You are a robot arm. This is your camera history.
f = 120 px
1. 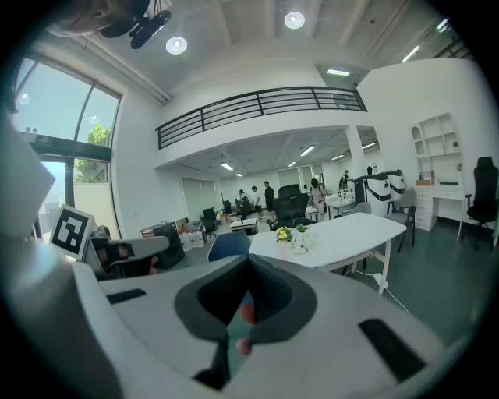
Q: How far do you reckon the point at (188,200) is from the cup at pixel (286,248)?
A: 434cm
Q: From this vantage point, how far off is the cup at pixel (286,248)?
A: 65cm
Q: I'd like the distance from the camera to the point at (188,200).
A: 417cm
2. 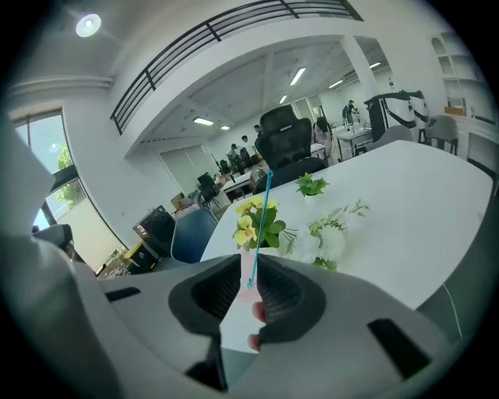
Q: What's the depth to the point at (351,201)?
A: 28cm
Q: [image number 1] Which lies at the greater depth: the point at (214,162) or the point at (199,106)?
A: the point at (214,162)
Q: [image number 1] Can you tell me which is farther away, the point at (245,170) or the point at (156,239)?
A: the point at (245,170)
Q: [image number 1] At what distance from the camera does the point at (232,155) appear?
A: 393cm
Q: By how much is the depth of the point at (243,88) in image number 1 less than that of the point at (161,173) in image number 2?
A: 51cm
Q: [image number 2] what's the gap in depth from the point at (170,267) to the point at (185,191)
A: 209cm
